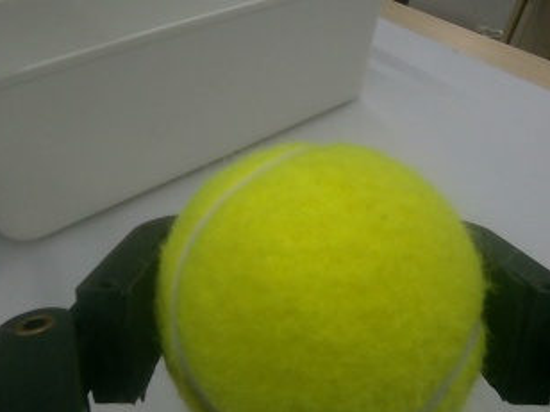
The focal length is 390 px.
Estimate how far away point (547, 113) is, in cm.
29.3
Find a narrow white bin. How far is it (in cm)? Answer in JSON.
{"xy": [72, 98], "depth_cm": 17.4}
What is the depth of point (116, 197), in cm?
22.5
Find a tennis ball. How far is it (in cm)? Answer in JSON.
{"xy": [322, 288], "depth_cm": 6.5}
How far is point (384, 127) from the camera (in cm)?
28.3
